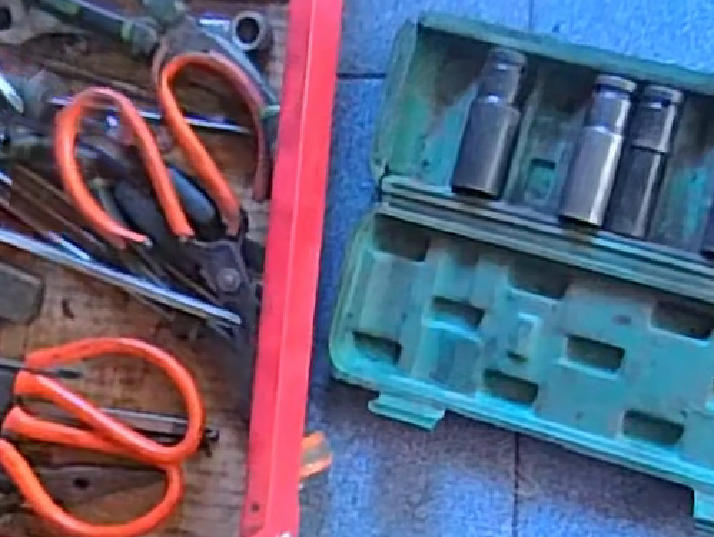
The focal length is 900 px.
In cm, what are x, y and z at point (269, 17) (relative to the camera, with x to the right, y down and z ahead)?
(-4.3, -12.8, 47.1)

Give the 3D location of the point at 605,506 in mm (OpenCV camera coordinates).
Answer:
(137, 132, 480)

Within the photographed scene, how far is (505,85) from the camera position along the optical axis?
47.9 centimetres

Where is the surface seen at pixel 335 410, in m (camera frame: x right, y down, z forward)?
(-0.011, 0.082, 0.527)

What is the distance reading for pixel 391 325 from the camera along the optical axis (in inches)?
19.85

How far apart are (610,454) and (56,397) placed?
11.31 inches

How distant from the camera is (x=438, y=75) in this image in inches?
19.90

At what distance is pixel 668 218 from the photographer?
0.462m

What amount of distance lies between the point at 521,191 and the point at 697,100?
0.105 metres

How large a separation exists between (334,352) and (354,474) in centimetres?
7.5

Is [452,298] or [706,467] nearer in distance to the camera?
[706,467]

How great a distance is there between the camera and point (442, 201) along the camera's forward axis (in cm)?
48.8

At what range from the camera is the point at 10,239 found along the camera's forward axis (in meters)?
0.495

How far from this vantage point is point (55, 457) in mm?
504

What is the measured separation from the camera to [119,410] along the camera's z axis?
19.23 inches

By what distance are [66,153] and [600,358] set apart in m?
0.290

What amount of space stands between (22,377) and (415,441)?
0.208 meters

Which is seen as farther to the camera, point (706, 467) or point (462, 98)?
point (462, 98)

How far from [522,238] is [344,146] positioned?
12.4 cm

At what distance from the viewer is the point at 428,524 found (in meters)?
0.512
